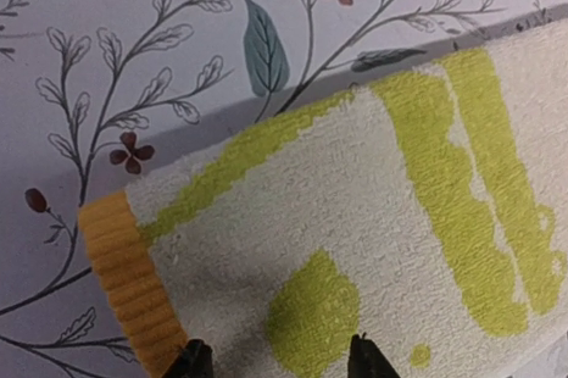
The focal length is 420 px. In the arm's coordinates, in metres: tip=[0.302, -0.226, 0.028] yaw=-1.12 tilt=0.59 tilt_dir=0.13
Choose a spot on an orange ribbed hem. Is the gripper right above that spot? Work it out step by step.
Orange ribbed hem: at (117, 250)
Spot straight below the gripper: (269, 336)
Offset right in the image ≈ -0.040 m
Offset up in the image ≈ 0.026 m
Image right, in the arm's axes = (cos(yaw), sin(yaw)) = (cos(-1.12), sin(-1.12)) = (0.436, -0.900)
Image up, in the arm's axes = (-sin(yaw), cos(yaw)) = (0.900, 0.436)
Move = offset right × image right + offset up × image up = -0.040 × (0.436, -0.900) + 0.026 × (0.900, 0.436) = (0.006, 0.047) m
New position = tip + move = (0.302, -0.226) + (0.006, 0.047) = (0.308, -0.179) m
Distance to move = √(0.006² + 0.047²) = 0.047 m
Lined up (within 0.02 m)? 0.047 ≥ 0.02, so no
